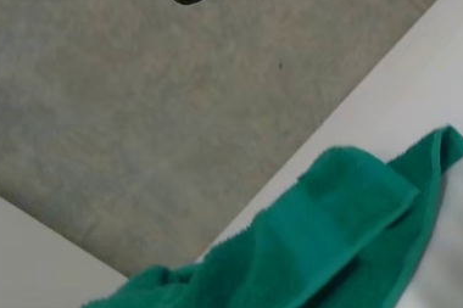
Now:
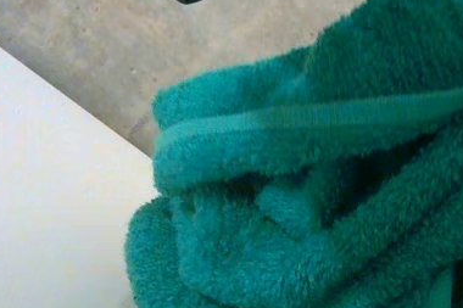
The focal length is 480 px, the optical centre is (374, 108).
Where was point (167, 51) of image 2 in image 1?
[110, 179]
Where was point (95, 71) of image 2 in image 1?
[55, 195]
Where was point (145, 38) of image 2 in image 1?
[93, 170]
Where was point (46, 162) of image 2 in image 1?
[17, 289]
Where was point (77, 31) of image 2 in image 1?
[41, 167]
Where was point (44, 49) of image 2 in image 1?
[16, 181]
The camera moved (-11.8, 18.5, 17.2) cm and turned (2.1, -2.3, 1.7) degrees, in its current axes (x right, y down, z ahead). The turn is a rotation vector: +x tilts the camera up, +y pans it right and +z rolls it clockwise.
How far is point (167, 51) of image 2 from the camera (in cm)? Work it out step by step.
In image 1: (110, 179)
Lens distortion: small
Without the rotation = (110, 179) rotated by (-2.1, 2.3, -1.7) degrees = (135, 203)
Parallax in y = 203 − 51 = 152 px
Pixels from centre = 203 − 108 = 95 px
Depth = (focal length × move down − pixels from centre × move ahead) ÷ parallax = (480 × 18.5 − 95 × 17.2) ÷ 152 = (8880 − 1634) ÷ 152 = 7246 ÷ 152 = 47.7 cm
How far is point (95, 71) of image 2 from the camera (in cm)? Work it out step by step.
In image 1: (55, 195)
Lens distortion: small
Without the rotation = (55, 195) rotated by (-2.1, 2.3, -1.7) degrees = (83, 220)
Parallax in y = 220 − 71 = 149 px
Pixels from centre = 220 − 108 = 112 px
Depth = (focal length × move down − pixels from centre × move ahead) ÷ parallax = (480 × 18.5 − 112 × 17.2) ÷ 149 = (8880 − 1926.4) ÷ 149 = 6953.6 ÷ 149 = 46.7 cm
